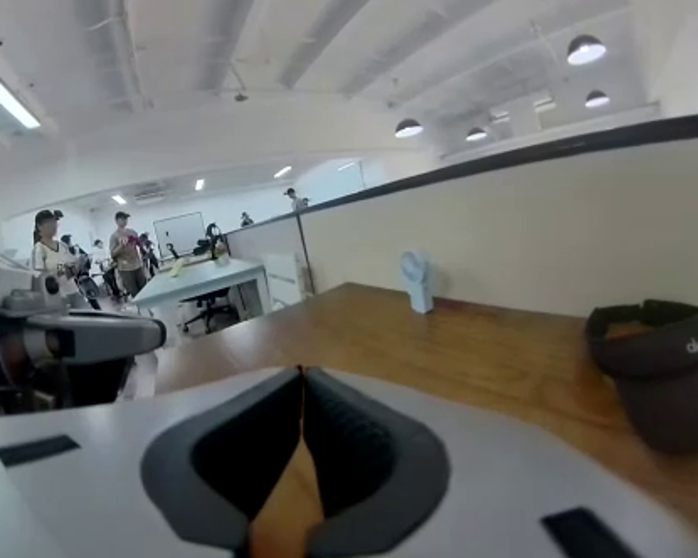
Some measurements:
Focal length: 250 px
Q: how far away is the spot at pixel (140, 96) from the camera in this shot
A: The camera sees the spot at pixel (140, 96) at a depth of 7.5 feet.
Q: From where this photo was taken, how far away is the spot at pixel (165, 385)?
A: The spot at pixel (165, 385) lies at roughly 1.3 feet from the camera.
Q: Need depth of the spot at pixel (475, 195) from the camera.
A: The spot at pixel (475, 195) has a depth from the camera of 1.5 feet.
